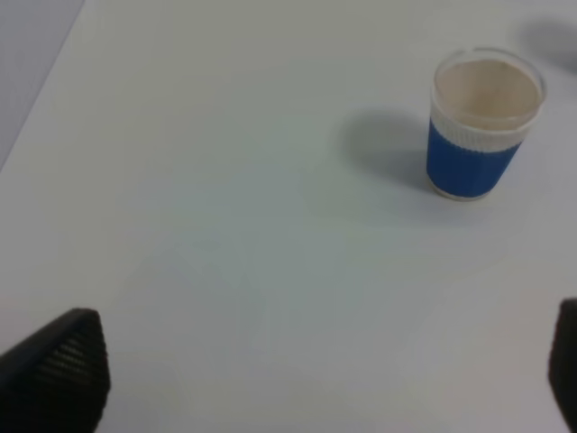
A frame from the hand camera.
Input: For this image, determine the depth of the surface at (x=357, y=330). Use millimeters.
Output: It's roughly 365 mm from the lens.
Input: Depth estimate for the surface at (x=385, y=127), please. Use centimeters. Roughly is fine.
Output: Somewhere near 48 cm.
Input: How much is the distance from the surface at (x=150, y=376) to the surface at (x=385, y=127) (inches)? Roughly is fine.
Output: I'd say 11 in.
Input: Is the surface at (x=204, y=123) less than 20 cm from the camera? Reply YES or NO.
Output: NO
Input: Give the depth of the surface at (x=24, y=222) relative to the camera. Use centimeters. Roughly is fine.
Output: Depth: 44 cm.
